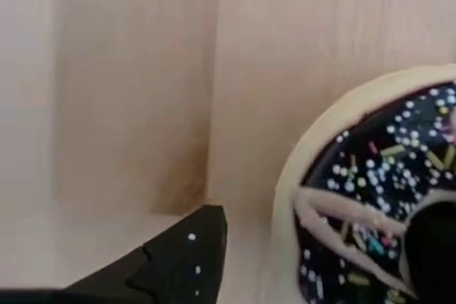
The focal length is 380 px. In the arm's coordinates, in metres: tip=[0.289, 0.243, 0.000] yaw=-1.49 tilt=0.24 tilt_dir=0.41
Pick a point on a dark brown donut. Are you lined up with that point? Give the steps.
Dark brown donut: at (378, 176)
Spot straight below the gripper: (314, 212)
Error right in the image ≈ 0.013 m
Error up in the image ≈ 0.017 m
Image right, in the arm's axes = (cos(yaw), sin(yaw)) = (cos(-1.49), sin(-1.49)) = (0.081, -0.997)
Image up, in the arm's axes = (-sin(yaw), cos(yaw)) = (0.997, 0.081)
Move = error right * image right + error up * image up = 0.013 * (0.081, -0.997) + 0.017 * (0.997, 0.081) = (0.018, -0.012) m
New position = tip + move = (0.289, 0.243) + (0.018, -0.012) = (0.307, 0.231) m
Distance to move = sqrt(0.018^2 + (-0.012)^2) = 0.022 m
Lined up (within 0.02 m)? 0.022 >= 0.02, so no
